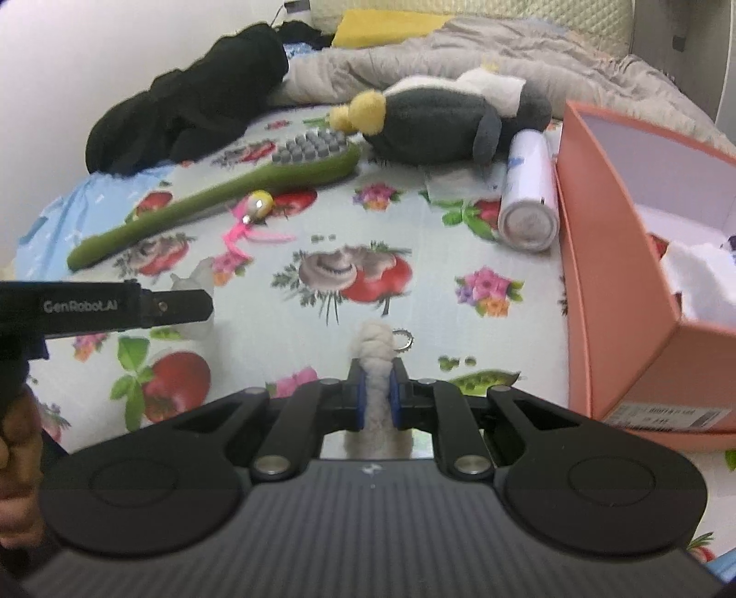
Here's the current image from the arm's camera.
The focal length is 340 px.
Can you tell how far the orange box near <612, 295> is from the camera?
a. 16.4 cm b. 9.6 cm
a. 16.4 cm
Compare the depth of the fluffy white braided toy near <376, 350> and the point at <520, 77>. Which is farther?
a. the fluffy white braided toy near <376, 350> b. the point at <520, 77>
b. the point at <520, 77>
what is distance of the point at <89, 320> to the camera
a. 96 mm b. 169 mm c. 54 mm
a. 96 mm
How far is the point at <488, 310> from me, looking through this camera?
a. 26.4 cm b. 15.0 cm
a. 26.4 cm
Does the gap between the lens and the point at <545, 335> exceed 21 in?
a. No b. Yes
a. No
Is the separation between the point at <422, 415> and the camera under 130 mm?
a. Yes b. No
a. Yes
